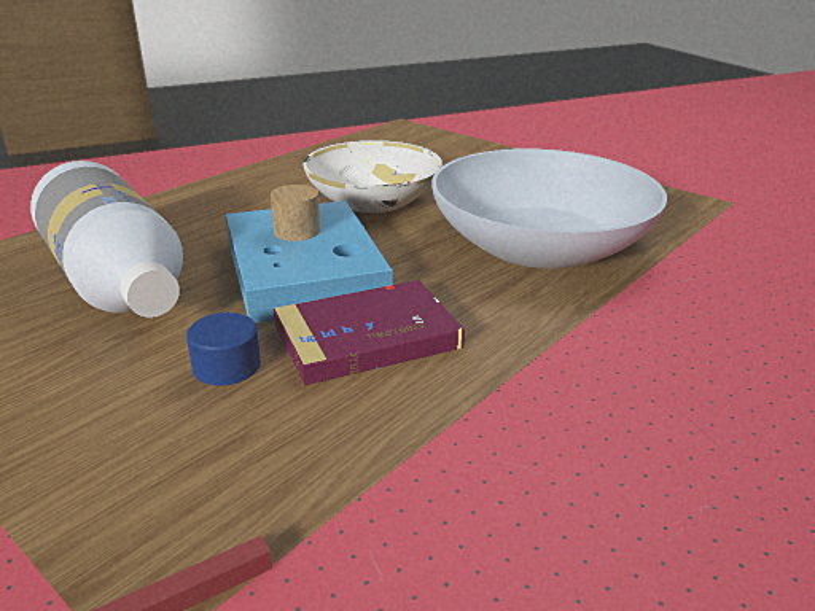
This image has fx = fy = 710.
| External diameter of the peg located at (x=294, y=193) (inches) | 1.3 |
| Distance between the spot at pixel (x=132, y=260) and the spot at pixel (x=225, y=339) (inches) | 3.2 |
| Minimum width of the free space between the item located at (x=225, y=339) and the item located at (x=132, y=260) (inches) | 1.0 |
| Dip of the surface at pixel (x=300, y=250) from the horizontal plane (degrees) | 0 |
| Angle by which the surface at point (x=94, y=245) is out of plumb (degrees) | 38 |
